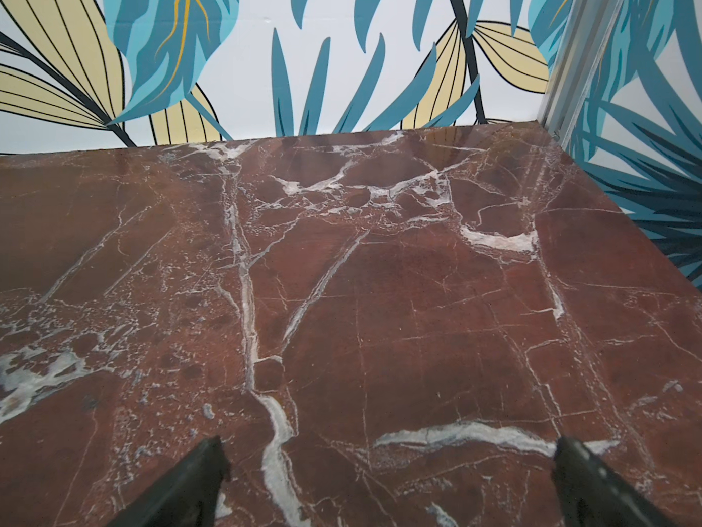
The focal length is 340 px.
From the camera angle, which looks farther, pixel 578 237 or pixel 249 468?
pixel 578 237

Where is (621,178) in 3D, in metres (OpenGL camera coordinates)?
(0.304, 0.089, -0.349)

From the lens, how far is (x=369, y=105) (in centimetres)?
41.8

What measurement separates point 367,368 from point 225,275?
0.430ft

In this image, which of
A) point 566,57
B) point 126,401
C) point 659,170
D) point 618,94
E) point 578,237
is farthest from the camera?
point 566,57

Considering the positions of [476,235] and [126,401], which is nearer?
[126,401]

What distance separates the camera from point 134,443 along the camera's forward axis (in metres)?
0.19

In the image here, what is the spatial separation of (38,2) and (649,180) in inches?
23.78

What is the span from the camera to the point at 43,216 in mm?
327

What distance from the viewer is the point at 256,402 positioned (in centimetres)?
20.0

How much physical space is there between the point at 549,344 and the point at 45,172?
1.580 ft

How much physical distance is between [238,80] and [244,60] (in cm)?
2.2

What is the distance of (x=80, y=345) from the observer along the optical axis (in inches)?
9.31

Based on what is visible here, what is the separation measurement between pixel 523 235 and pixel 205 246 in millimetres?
265

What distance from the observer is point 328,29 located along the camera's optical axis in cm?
36.4

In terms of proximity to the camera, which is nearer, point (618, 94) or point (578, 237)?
point (578, 237)

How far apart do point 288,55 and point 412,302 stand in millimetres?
297

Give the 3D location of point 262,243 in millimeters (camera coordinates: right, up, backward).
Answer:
(-70, 15, -288)

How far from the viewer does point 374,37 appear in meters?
0.37

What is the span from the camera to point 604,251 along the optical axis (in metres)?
0.26

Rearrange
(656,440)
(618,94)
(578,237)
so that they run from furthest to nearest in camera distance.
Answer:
1. (618,94)
2. (578,237)
3. (656,440)

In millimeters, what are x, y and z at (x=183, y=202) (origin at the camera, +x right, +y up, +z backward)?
(-151, 52, -331)

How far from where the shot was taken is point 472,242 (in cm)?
27.4
